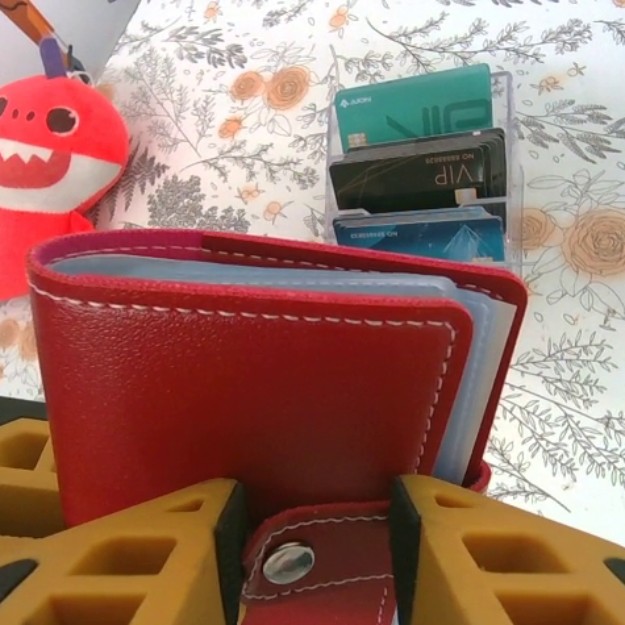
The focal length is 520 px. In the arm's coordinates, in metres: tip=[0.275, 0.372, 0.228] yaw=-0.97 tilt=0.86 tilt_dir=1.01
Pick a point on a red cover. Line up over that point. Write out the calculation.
Red cover: pixel (312, 398)
Spot straight below the gripper: (319, 503)
Offset right in the image ~ 0.007 m
Offset up in the image ~ 0.016 m
Image right, in the arm's axes = (cos(yaw), sin(yaw)) = (cos(-0.97), sin(-0.97)) = (0.565, -0.825)
Image up, in the arm's axes = (-sin(yaw), cos(yaw)) = (0.825, 0.565)
Move = offset right * image right + offset up * image up = 0.007 * (0.565, -0.825) + 0.016 * (0.825, 0.565) = (0.017, 0.003) m
New position = tip + move = (0.275, 0.372) + (0.017, 0.003) = (0.292, 0.375) m
Length of the move = sqrt(0.017**2 + 0.003**2) = 0.017 m
Lined up to begin with (within 0.02 m)? 0.017 < 0.02, so yes
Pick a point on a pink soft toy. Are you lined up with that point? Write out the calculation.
Pink soft toy: pixel (49, 137)
Spot straight below the gripper: (319, 503)
Offset right in the image ~ -0.284 m
Offset up in the image ~ 0.255 m
Image right, in the arm's axes = (cos(yaw), sin(yaw)) = (cos(-0.97), sin(-0.97)) = (0.565, -0.825)
Image up, in the arm's axes = (-sin(yaw), cos(yaw)) = (0.825, 0.565)
Move = offset right * image right + offset up * image up = -0.284 * (0.565, -0.825) + 0.255 * (0.825, 0.565) = (0.050, 0.378) m
New position = tip + move = (0.275, 0.372) + (0.050, 0.378) = (0.325, 0.750) m
Length of the move = sqrt(0.050**2 + 0.378**2) = 0.381 m
Lined up (within 0.02 m)? 0.381 >= 0.02, so no
